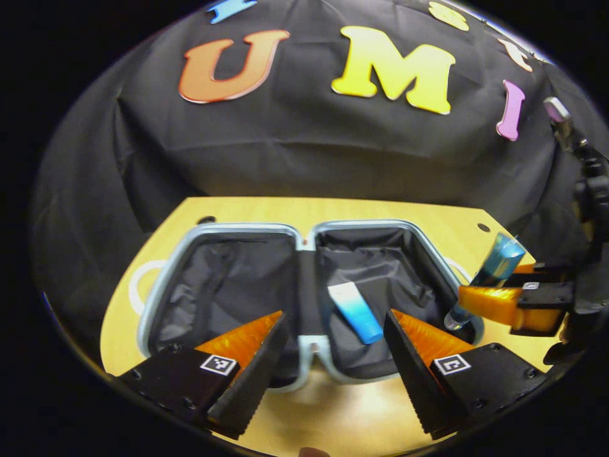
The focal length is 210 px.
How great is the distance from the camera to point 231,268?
301 mm

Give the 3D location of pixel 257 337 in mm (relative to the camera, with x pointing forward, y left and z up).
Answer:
(103, 31, -72)

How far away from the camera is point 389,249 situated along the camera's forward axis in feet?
1.281

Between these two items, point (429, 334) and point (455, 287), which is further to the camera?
point (455, 287)

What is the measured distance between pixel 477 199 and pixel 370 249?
0.572 m

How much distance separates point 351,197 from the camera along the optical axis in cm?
59.2

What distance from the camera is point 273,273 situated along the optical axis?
0.963 ft

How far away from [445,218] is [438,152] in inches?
9.41

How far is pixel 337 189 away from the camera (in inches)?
22.62

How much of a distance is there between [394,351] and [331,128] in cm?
52.6

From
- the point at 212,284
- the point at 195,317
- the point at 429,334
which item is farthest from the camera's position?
the point at 212,284

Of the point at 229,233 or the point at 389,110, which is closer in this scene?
the point at 229,233

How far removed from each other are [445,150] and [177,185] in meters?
0.849

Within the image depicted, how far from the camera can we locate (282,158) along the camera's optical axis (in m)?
0.517

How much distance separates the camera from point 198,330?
0.208m

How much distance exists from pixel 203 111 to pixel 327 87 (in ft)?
1.132

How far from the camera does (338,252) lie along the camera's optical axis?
1.256 feet

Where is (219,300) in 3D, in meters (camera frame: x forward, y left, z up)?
(0.250, 0.123, -0.111)

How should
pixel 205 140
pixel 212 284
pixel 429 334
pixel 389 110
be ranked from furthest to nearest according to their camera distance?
pixel 205 140 → pixel 389 110 → pixel 212 284 → pixel 429 334

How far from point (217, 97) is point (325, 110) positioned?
30.9cm

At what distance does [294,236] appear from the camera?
1.133 feet

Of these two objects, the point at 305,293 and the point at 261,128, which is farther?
the point at 261,128

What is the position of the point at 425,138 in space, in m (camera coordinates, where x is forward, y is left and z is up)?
(0.445, -0.326, 0.297)
